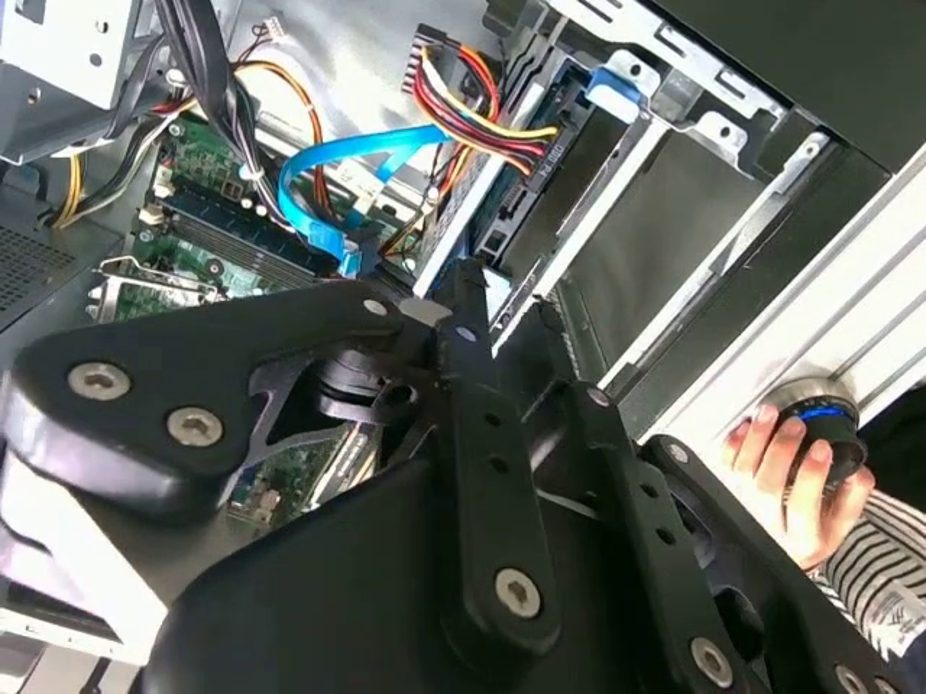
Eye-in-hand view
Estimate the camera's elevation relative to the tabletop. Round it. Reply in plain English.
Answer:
The camera is at 35 cm.
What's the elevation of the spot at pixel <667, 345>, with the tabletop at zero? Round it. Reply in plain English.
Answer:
It's 17 cm up.
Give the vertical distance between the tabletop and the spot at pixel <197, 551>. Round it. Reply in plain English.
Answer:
It's 30 cm up.
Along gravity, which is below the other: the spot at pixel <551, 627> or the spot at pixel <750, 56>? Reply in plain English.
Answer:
The spot at pixel <750, 56> is lower.
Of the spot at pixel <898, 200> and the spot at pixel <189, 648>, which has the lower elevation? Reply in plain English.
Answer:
It's the spot at pixel <898, 200>.
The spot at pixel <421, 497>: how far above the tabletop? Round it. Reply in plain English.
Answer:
Its height is 29 cm.
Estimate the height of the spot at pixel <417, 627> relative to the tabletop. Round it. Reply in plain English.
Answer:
Its height is 31 cm.
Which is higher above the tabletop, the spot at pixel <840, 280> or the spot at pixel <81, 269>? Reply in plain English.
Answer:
It's the spot at pixel <81, 269>.
